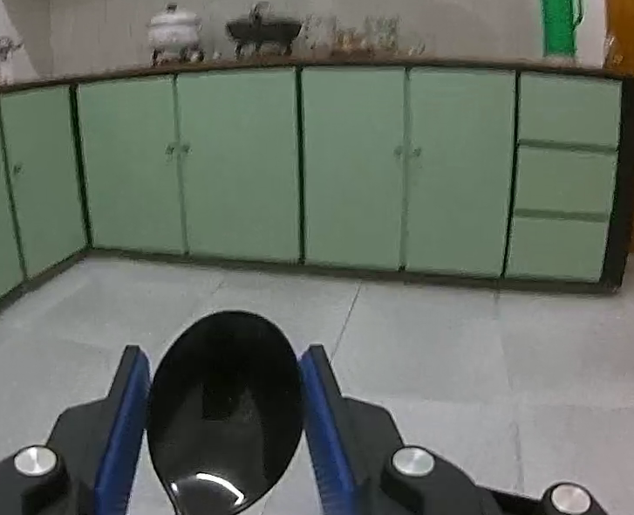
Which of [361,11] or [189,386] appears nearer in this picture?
[189,386]

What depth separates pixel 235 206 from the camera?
1931mm

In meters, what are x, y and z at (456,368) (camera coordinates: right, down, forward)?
(0.378, 0.295, 1.377)

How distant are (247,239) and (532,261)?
1036 mm

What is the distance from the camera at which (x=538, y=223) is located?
170.3 centimetres

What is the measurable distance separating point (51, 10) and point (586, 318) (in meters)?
2.813

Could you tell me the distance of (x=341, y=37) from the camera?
1785 millimetres

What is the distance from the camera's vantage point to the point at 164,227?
2.029 meters

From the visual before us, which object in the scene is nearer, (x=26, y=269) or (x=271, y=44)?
(x=26, y=269)

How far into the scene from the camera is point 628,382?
125.6cm

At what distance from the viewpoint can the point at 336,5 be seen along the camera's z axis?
82.51 inches

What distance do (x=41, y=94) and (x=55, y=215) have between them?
0.472m

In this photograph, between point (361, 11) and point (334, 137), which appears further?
point (361, 11)

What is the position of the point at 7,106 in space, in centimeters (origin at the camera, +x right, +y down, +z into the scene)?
(-104.6, -51.9, 155.5)

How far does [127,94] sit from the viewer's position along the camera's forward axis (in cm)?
186.2

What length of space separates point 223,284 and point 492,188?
0.994m

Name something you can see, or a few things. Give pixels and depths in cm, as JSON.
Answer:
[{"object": "black spoon", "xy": [223, 429], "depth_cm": 11.2}]

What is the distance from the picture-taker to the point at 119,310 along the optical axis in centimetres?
168.7
